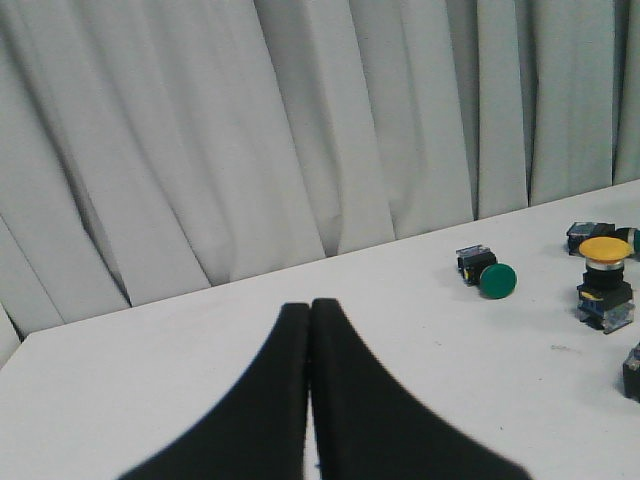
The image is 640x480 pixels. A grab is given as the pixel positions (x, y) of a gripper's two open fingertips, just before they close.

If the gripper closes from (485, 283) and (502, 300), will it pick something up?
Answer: Yes

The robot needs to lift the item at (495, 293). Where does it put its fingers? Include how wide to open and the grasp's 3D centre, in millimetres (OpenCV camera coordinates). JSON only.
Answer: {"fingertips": [[464, 299], [532, 281]], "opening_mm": 76, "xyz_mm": [188, 76, 520]}

